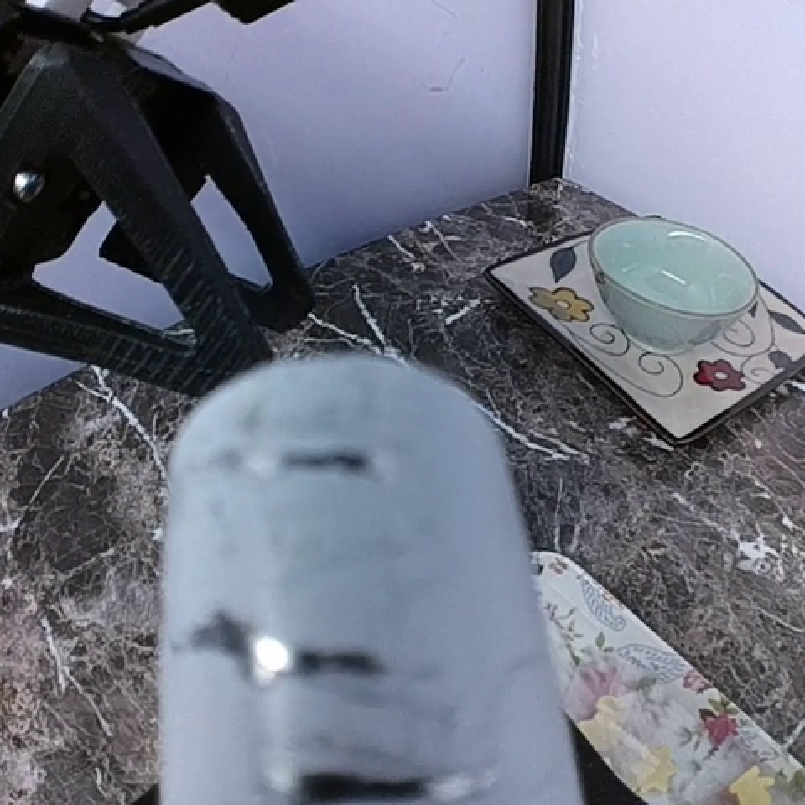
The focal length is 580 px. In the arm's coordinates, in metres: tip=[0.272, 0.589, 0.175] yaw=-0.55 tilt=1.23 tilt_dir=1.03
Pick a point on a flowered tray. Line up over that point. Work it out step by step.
Flowered tray: pixel (668, 733)
Where the gripper would land: (403, 792)
Gap right in the picture ≈ 0.120 m
Gap up in the picture ≈ 0.013 m
Picture right, in the arm's axes = (cos(yaw), sin(yaw)) = (cos(-0.55), sin(-0.55)) = (0.853, -0.523)
Picture up, in the arm's axes = (-sin(yaw), cos(yaw)) = (0.523, 0.853)
Move = gap right × picture right + gap up × picture up = 0.120 × (0.853, -0.523) + 0.013 × (0.523, 0.853) = (0.109, -0.052) m
Goal = tip + move = (0.272, 0.589) + (0.109, -0.052) = (0.381, 0.537) m
Length of the move = √(0.109² + (-0.052)²) = 0.121 m
Lined up before moving (within 0.02 m)? 0.121 ≥ 0.02, so no
